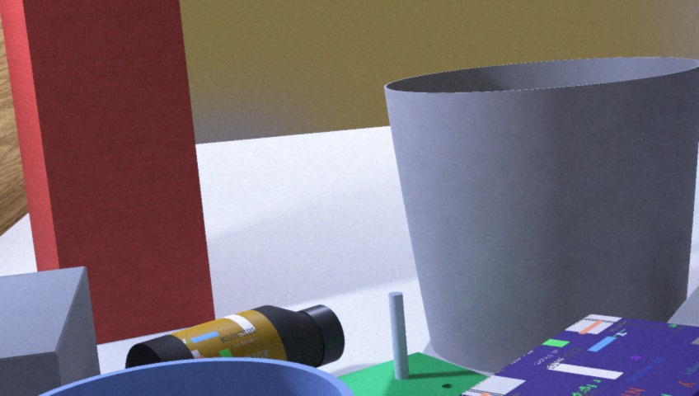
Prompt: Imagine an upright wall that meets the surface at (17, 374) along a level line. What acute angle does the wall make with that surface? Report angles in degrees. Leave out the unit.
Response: 0

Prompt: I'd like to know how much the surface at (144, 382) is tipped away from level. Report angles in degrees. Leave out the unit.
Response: 89

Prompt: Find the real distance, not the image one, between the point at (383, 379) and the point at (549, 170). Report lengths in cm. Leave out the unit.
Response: 12.4

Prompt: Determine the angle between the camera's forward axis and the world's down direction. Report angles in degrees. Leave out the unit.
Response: 80

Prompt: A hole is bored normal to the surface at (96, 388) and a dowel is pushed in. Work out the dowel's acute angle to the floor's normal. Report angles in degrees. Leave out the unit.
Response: 90

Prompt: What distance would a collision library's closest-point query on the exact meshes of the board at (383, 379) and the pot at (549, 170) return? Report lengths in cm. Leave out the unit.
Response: 2.2

